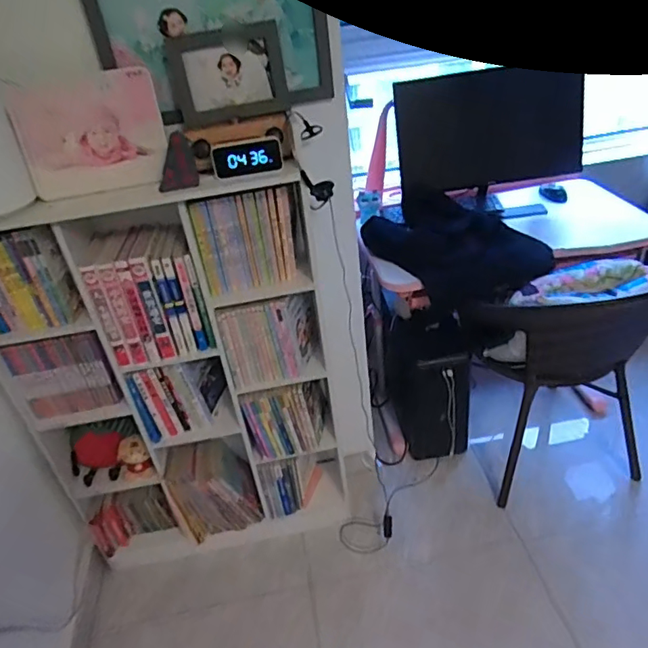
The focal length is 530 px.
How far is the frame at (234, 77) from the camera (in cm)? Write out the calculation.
Endpoints: (170, 85), (283, 64)
True size ≈ 22.4 cm
Apparent size = √((283 − 170)² + (85 − 64)²) = 115 px
Distance = focal length × true size ÷ apparent size = 530 × 22.4 ÷ 115 = 103.2 cm
